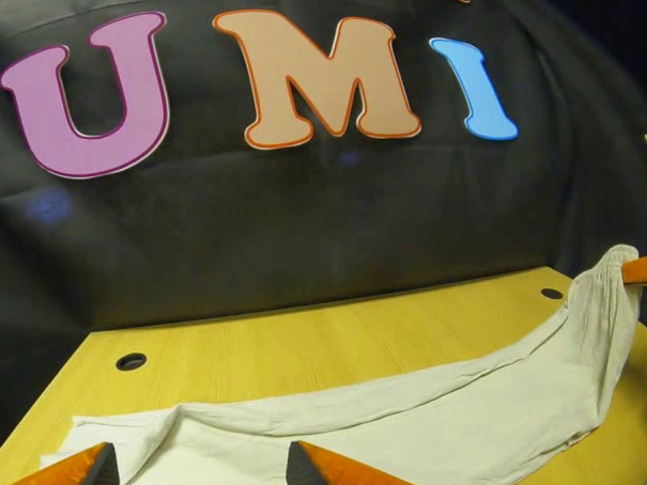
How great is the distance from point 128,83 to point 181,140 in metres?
0.138

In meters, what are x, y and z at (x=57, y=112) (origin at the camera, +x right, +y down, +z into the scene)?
(-0.384, -0.267, 0.392)

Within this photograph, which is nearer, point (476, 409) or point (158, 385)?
point (476, 409)

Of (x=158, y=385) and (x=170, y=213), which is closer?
(x=158, y=385)

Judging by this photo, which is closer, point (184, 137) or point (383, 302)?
point (184, 137)

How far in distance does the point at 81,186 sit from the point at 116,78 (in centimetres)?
21.2

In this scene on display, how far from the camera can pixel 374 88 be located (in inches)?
21.07

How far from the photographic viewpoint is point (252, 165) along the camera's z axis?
0.509m

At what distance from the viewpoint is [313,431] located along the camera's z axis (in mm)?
293

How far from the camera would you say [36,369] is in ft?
1.514

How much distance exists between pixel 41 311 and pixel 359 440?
59.7 centimetres

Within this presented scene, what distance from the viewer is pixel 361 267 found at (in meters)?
0.611

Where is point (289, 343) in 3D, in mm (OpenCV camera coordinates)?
(-47, 169, 489)

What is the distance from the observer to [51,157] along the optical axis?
1.344ft

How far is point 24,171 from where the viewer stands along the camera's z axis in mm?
398

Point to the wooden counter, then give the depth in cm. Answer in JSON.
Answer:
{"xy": [267, 339], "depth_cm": 50.4}

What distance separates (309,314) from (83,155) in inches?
19.00

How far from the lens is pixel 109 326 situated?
0.529m
